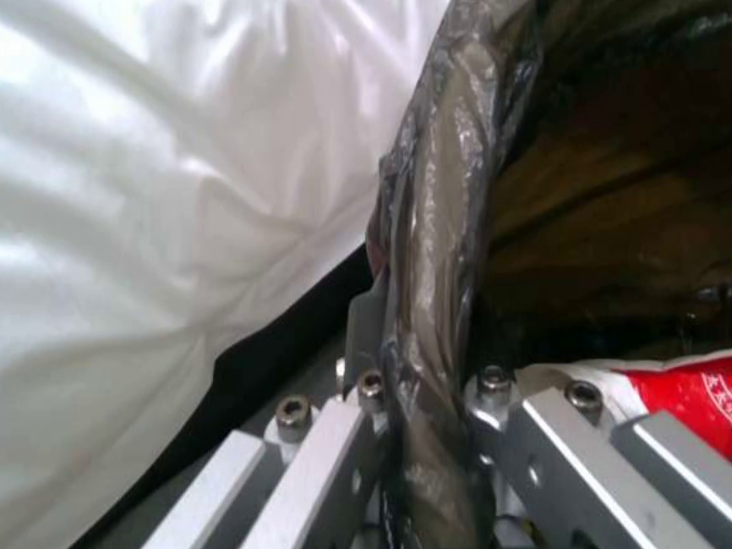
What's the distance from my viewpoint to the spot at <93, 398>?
25.4 cm, roughly.
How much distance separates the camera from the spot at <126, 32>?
22.1 cm, roughly.
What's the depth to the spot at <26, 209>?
Roughly 21.0 cm.
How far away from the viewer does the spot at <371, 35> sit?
Approximately 29.4 cm.
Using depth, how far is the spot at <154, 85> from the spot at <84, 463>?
Just about 18.8 cm.
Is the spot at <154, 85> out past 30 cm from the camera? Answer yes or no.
no
